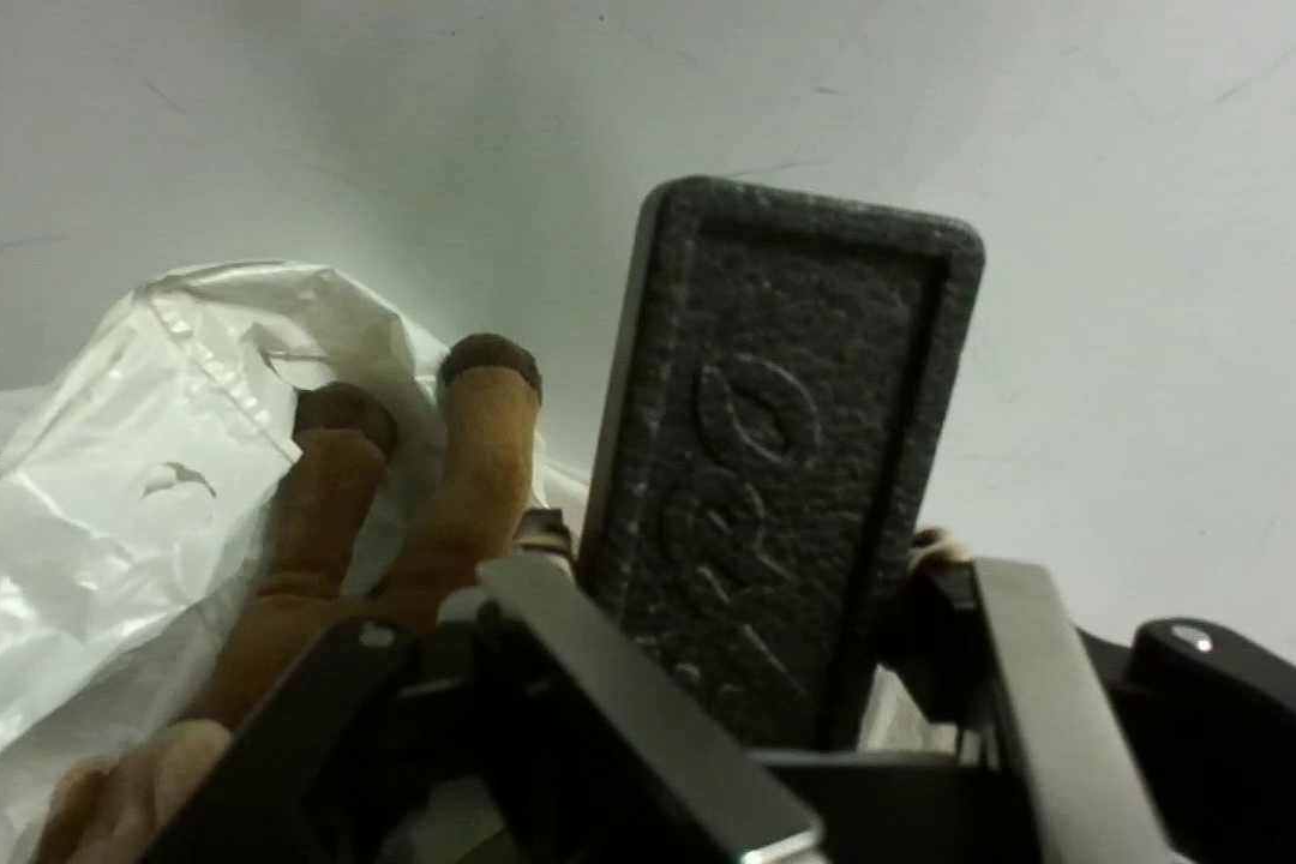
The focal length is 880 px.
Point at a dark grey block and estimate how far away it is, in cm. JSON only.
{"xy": [804, 292], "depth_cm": 13.0}
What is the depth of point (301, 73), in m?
0.281
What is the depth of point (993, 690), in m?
0.109
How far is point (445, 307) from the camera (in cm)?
29.7
